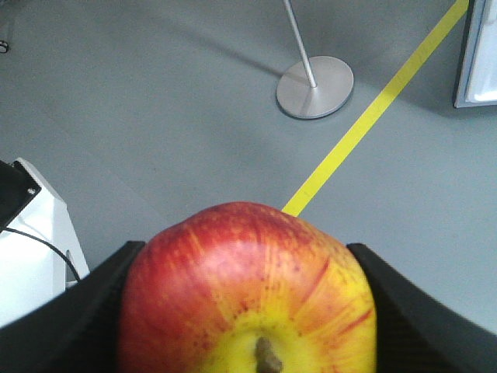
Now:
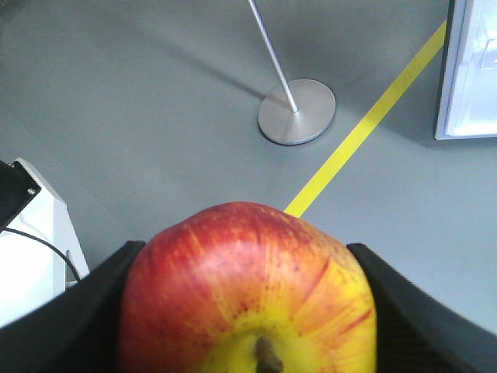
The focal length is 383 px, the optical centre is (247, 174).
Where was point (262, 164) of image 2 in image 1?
[281, 138]
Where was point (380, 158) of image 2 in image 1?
[399, 128]
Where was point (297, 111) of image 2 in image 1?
[315, 86]
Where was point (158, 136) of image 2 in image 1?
[176, 115]
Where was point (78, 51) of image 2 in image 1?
[91, 37]
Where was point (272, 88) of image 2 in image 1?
[291, 65]
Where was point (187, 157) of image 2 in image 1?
[206, 134]
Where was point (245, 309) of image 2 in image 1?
moved
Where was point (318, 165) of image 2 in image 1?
[338, 137]
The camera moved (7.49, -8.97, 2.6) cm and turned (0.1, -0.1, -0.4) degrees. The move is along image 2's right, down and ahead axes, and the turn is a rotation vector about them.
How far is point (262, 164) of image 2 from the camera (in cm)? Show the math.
Match in image 1: (281, 138)
Lens distortion: small
Corrected for the turn = (281, 138) rotated by (-0.1, 0.1, 0.4) degrees = (282, 139)
Shift in y = 139 − 164 = -25 px
Pixels from centre = 139 − 174 = -35 px
Depth = (focal length × move down − pixels from centre × move ahead) ÷ shift = (383 × (-8.97) − (-35) × 2.6) ÷ (-25) = (-3435.51 − (-91)) ÷ (-25) = -3344.51 ÷ (-25) = 133.8 cm
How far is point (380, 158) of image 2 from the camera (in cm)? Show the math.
Match in image 1: (399, 128)
Lens distortion: small
Corrected for the turn = (399, 128) rotated by (-0.1, 0.1, 0.4) degrees = (400, 130)
Shift in y = 130 − 158 = -28 px
Pixels from centre = 130 − 174 = -44 px
Depth = (focal length × move down − pixels from centre × move ahead) ÷ shift = (383 × (-8.97) − (-44) × 2.6) ÷ (-28) = (-3435.51 − (-114.4)) ÷ (-28) = -3321.11 ÷ (-28) = 118.6 cm
